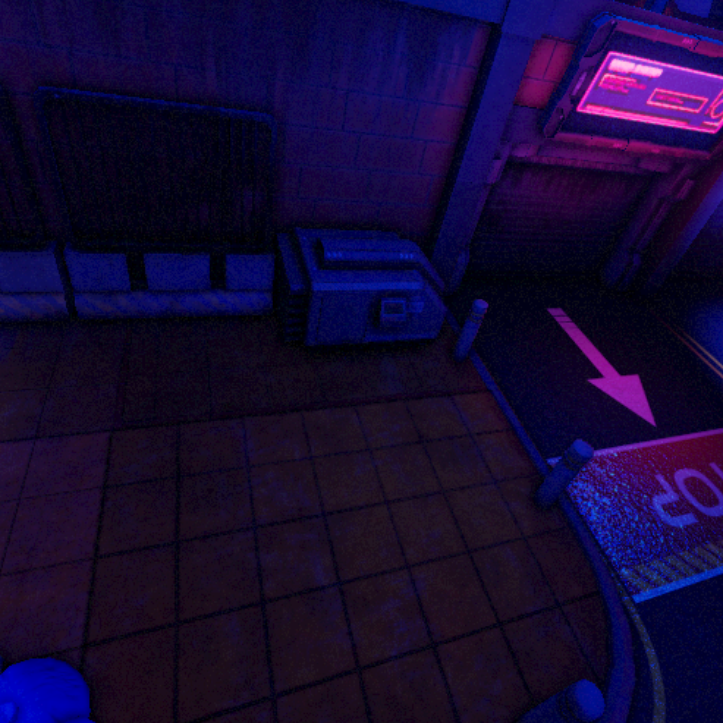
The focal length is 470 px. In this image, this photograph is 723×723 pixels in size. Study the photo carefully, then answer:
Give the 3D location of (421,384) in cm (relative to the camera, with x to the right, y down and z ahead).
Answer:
(87, 31, 666)

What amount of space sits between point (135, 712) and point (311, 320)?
4.06 meters

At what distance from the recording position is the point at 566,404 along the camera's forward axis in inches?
282

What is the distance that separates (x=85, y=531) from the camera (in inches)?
180

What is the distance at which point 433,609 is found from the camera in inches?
179

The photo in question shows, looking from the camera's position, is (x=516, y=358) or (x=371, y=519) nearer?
(x=371, y=519)

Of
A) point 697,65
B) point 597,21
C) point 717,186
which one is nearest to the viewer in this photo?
point 597,21

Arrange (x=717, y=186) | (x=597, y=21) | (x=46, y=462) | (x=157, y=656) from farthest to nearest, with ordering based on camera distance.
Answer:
(x=717, y=186)
(x=597, y=21)
(x=46, y=462)
(x=157, y=656)

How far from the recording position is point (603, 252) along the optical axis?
9912 millimetres

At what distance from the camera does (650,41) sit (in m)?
5.65

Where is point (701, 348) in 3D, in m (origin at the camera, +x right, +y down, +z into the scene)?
(6.83, -0.28, 9.01)

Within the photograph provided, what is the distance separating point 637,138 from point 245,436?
7260 millimetres

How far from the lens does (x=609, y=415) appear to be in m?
7.15

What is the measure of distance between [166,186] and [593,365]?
23.7 ft

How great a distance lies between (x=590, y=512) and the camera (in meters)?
5.83

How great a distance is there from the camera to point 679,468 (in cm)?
661

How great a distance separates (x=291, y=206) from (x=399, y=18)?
2.72m

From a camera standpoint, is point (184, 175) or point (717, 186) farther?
point (717, 186)

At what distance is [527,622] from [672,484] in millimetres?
3342

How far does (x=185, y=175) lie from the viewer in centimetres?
559

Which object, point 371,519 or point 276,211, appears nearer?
point 371,519

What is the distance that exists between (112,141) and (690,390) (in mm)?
9403

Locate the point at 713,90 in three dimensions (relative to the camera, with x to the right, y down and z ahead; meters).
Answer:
(5.26, -4.06, 6.46)
